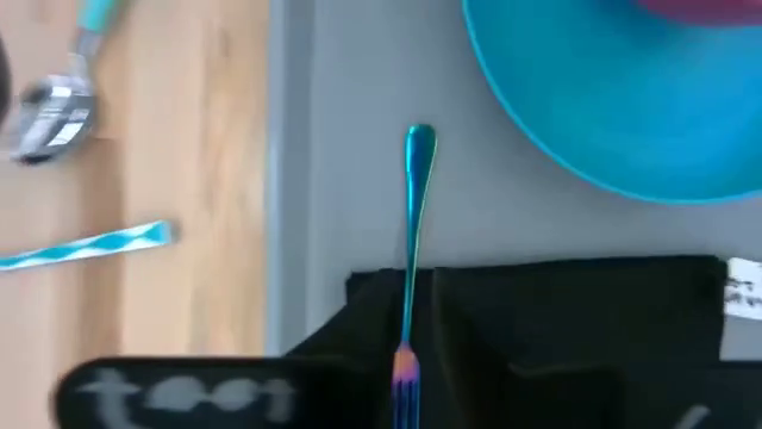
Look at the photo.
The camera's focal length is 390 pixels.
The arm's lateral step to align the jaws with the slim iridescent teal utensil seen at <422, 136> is 1.3 cm right.
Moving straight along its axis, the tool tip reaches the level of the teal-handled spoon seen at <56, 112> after 13.1 cm.
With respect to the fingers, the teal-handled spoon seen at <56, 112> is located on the left.
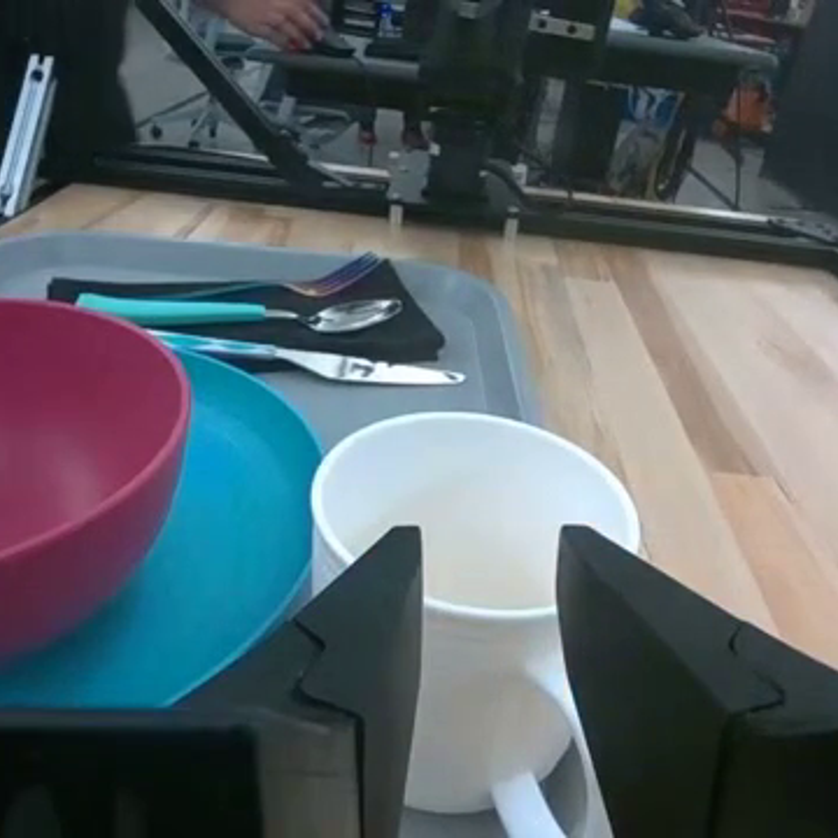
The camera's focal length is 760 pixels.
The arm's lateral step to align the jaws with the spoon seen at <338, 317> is 6.1 cm left.
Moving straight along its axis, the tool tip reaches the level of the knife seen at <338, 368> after 32.5 cm.
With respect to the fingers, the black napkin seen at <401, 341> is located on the left.
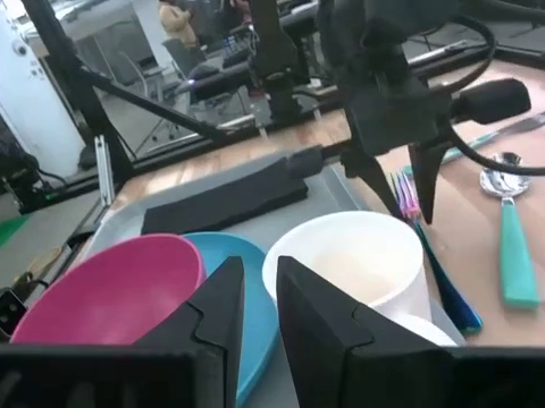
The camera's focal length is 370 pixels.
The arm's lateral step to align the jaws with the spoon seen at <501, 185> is 25.1 cm right.
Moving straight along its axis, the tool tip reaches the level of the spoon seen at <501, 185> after 23.3 cm.
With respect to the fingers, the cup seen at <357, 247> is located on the right.
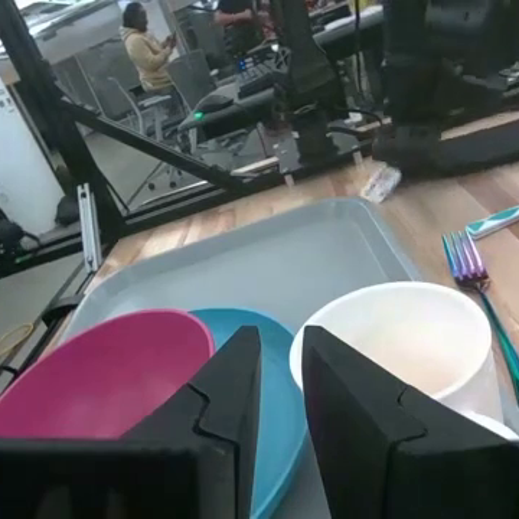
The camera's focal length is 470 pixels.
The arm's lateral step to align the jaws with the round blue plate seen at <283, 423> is 2.1 cm right.
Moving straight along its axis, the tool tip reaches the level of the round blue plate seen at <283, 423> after 15.1 cm.
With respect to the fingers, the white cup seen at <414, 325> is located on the right.
